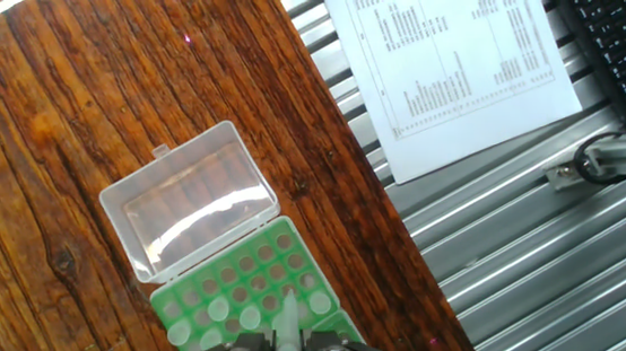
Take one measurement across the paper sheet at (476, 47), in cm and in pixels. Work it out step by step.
Real size ≈ 20.9 cm
Edges: (362, 92), (547, 20)
Size in the image = √((547 - 362)² + (92 - 20)²) = 199 px
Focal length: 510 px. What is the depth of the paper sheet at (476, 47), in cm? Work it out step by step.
Distance from the camera = focal length × real size / size in the image = 510 × 20.9 / 199 = 53.6 cm
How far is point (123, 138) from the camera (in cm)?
50.8
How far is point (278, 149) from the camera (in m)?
0.519
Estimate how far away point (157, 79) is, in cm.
50.9
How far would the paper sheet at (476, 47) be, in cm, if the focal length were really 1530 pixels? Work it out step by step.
Distance from the camera = focal length × real size / size in the image = 1530 × 20.9 / 199 = 160.7 cm
